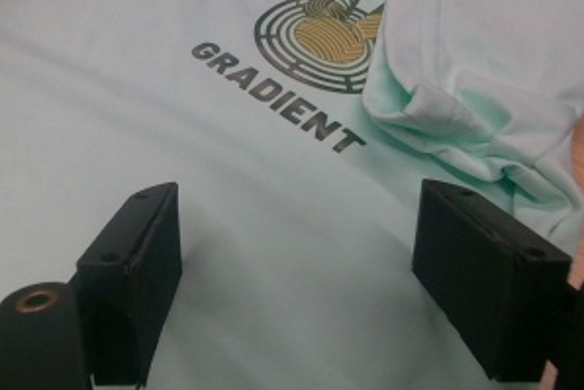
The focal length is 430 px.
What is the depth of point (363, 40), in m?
0.148
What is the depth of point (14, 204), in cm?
11.8
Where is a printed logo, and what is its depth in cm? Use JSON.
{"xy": [314, 34], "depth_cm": 15.0}
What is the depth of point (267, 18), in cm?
15.5
